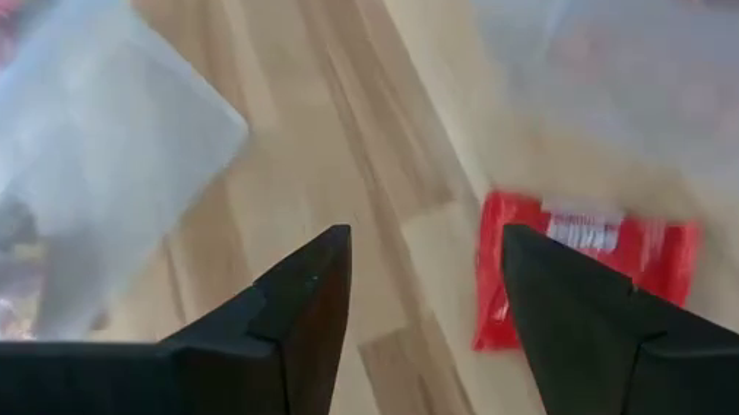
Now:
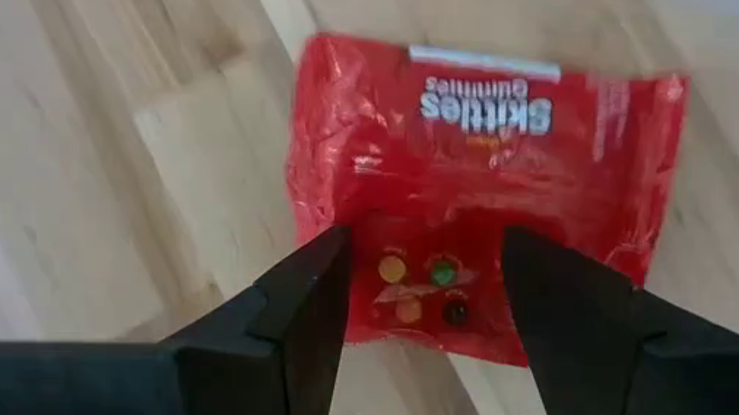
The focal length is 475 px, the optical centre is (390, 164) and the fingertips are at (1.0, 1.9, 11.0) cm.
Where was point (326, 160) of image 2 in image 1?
[497, 255]
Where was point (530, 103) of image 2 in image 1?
[606, 233]
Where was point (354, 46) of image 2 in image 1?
[512, 198]
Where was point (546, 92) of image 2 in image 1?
[615, 230]
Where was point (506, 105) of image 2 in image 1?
[592, 234]
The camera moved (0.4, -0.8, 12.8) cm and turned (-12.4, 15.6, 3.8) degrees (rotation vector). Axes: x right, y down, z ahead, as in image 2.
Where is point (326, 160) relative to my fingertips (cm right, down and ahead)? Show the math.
In image 1: (497, 255)
Lens distortion: small
Without the rotation = (497, 255) rotated by (12.4, -15.6, -3.8) degrees = (367, 147)
Parallax in x = 367 - 326 = 41 px
Pixels from centre = 367 - 390 = -23 px
Depth = (focal length * move right - pixels from centre * move ahead) / parallax = (475 * 0.4 - (-23) * 12.8) / 41 = (190 - (-294.4)) / 41 = 484.4 / 41 = 11.8 cm
Right of the camera = (x - centre x) * depth / focal length = (326 - 390) * 11.8 / 475 = -1.6 cm
Down from the camera = (y - centre y) * depth / focal length = (160 - 164) * 11.8 / 475 = -0.1 cm
Offset = (right, down, depth) - fingertips = (-1.6, -0.1, 11.8) - (1.0, 1.9, 11.0) = (-2.6, -2.0, 0.8) cm
Is that point where the fingertips would close? maybe
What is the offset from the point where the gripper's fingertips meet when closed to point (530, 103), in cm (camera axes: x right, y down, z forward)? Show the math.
In image 1: (606, 233)
Lens distortion: small
Without the rotation = (606, 233) rotated by (12.4, -15.6, -3.8) degrees = (463, 119)
Parallax in x = 463 - 530 = -67 px
Pixels from centre = 463 - 390 = 73 px
Depth = (focal length * move right - pixels from centre * move ahead) / parallax = (475 * 0.4 - 73 * 12.8) / (-67) = (190 - 934.4) / (-67) = -744.4 / (-67) = 11.1 cm
Right of the camera = (x - centre x) * depth / focal length = (530 - 390) * 11.1 / 475 = 3.3 cm
Down from the camera = (y - centre y) * depth / focal length = (103 - 164) * 11.1 / 475 = -1.4 cm
Offset = (right, down, depth) - fingertips = (3.3, -1.4, 11.1) - (1.0, 1.9, 11.0) = (2.3, -3.3, 0.1) cm
Is that point where the fingertips would close? no
